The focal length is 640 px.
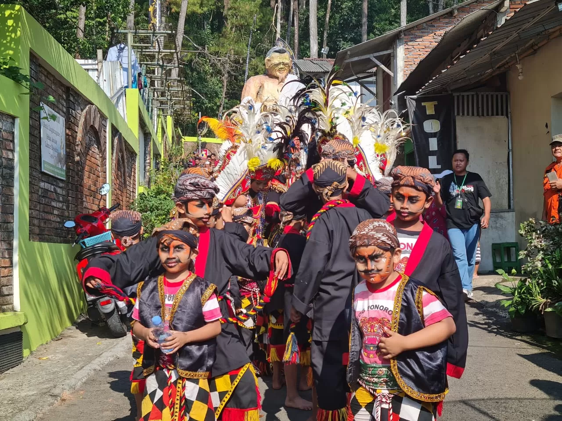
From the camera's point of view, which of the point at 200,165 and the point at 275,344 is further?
the point at 200,165

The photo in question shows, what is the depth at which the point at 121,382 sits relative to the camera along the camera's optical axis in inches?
244

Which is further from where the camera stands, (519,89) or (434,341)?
(519,89)

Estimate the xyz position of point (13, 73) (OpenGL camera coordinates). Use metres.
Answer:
(-2.73, 1.40, -6.52)

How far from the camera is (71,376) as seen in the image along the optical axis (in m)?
6.09

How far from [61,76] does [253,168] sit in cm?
353

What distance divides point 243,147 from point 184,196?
7.82 feet

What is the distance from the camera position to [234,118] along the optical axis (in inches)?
264

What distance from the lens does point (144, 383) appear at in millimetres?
4230

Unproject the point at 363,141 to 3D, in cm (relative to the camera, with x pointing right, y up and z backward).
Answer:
(78, 65, -601)

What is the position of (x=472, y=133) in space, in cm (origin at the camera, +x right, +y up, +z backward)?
(376, 150, -1253)

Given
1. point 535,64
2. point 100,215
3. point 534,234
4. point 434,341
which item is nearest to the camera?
point 434,341

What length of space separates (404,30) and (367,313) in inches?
570

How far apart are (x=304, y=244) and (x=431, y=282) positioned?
1406 mm

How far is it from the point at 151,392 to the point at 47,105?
5.38 metres

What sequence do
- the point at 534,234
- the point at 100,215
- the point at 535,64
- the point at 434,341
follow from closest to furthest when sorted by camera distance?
the point at 434,341 → the point at 534,234 → the point at 100,215 → the point at 535,64

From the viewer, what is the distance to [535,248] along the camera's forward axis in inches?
274

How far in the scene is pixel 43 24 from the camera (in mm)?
11875

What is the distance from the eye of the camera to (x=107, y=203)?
38.5ft

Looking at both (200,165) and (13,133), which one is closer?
(13,133)

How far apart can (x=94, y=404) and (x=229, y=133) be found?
2987mm

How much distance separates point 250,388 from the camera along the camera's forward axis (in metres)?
3.98

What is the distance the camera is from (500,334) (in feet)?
23.6
